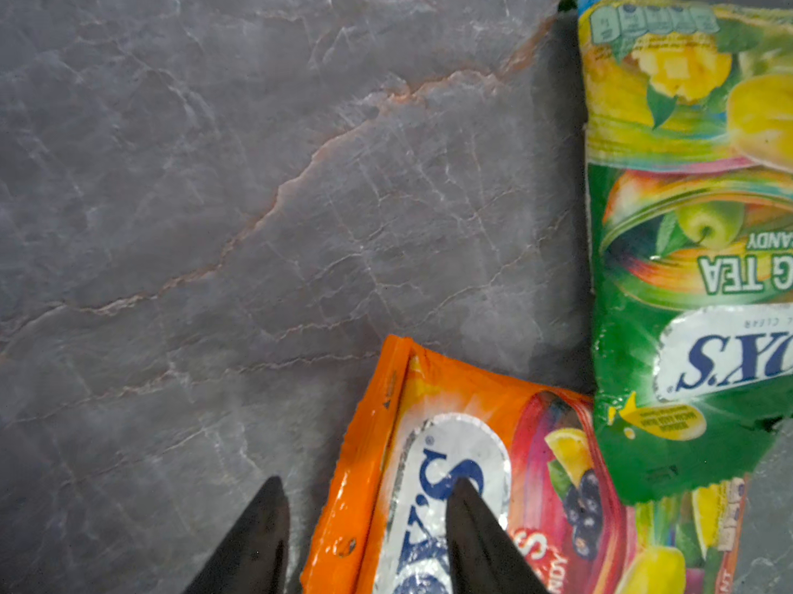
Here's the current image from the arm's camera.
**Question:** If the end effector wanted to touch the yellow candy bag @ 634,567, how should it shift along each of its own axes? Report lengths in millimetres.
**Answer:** Right 87 mm, then down 39 mm, then forward 7 mm.

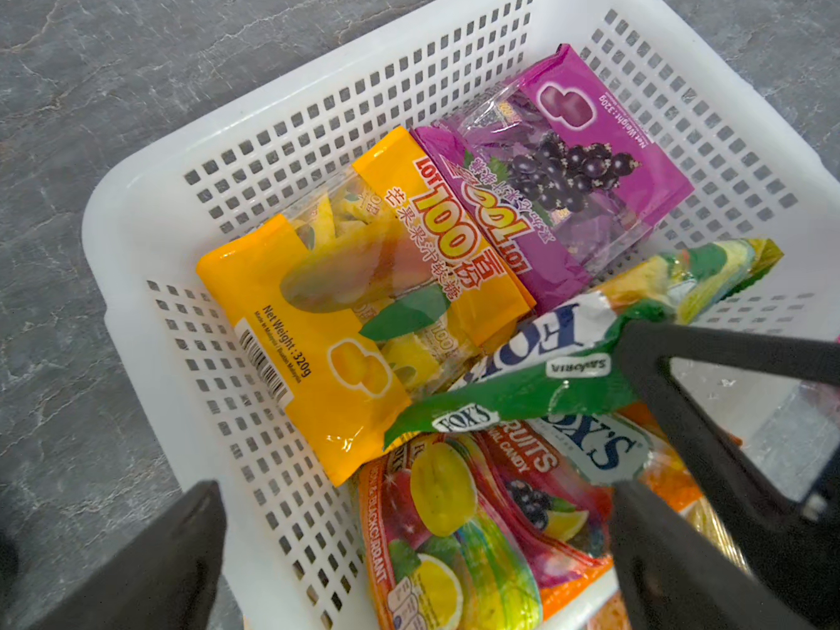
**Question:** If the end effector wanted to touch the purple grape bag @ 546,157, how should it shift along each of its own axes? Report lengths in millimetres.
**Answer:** Right 87 mm, then up 21 mm, then forward 210 mm.

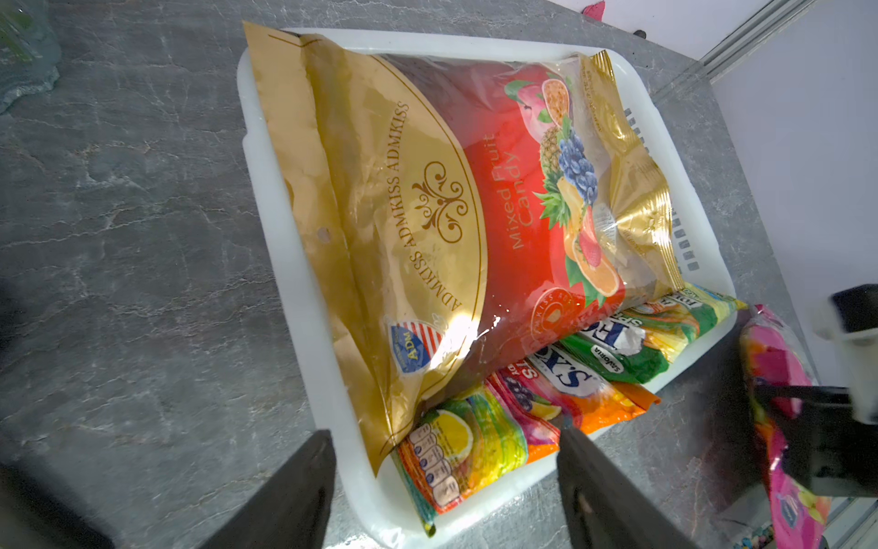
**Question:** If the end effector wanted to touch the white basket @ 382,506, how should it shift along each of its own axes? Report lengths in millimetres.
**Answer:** Left 27 mm, then down 60 mm, then forward 15 mm.

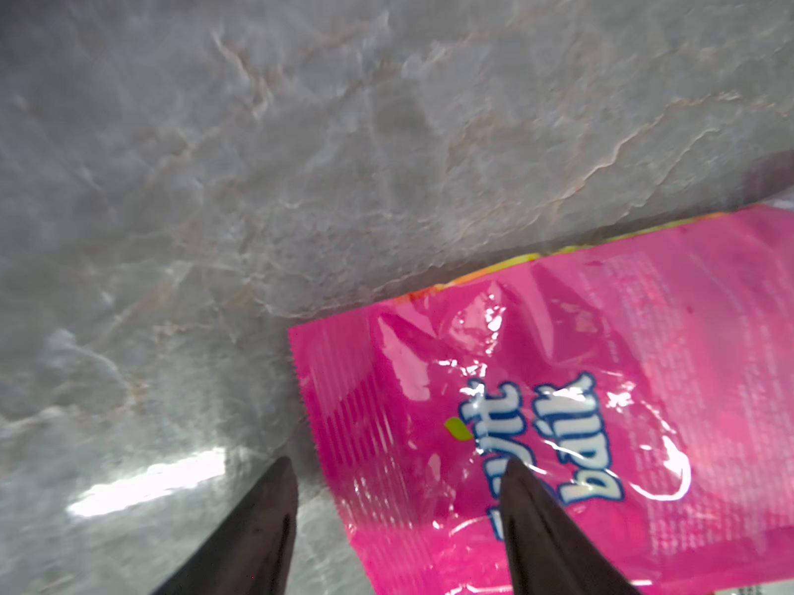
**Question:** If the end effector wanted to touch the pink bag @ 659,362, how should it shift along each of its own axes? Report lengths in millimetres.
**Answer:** Right 79 mm, then up 25 mm, then forward 19 mm.

